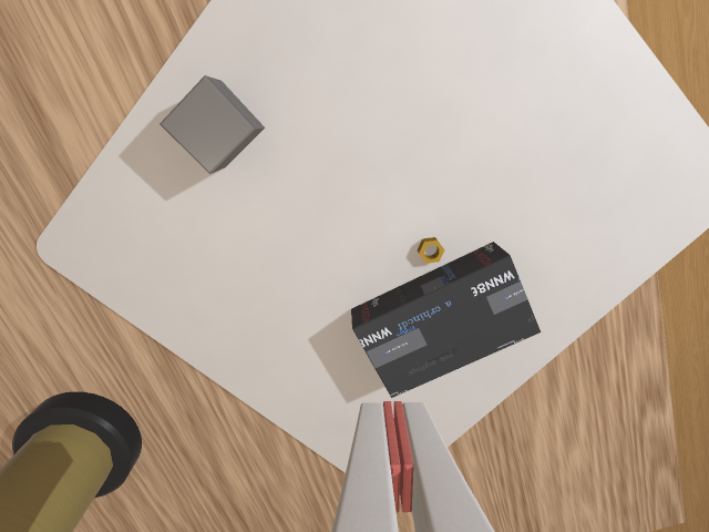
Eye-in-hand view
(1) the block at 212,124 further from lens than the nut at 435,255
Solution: no
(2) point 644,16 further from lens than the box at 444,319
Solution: yes
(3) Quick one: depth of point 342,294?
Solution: about 12.6 inches
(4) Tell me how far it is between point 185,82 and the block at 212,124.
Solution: about 2.0 inches
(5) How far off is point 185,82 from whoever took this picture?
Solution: about 10.7 inches
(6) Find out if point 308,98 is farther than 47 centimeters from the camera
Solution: no
